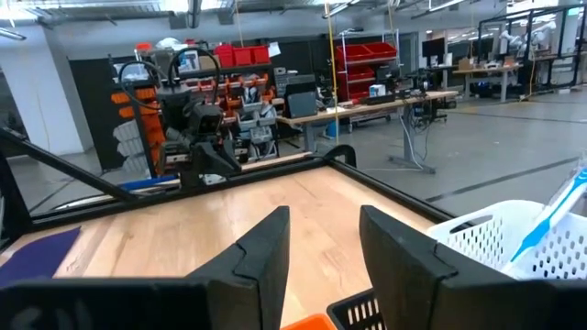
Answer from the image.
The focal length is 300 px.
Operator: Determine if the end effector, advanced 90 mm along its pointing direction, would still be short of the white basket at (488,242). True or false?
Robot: True.
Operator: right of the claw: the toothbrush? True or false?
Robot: True.
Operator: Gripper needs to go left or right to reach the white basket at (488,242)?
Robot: Right.
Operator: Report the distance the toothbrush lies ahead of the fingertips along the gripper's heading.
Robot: 160 mm.
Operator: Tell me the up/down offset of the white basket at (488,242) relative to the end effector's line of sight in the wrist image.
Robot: 136 mm down.
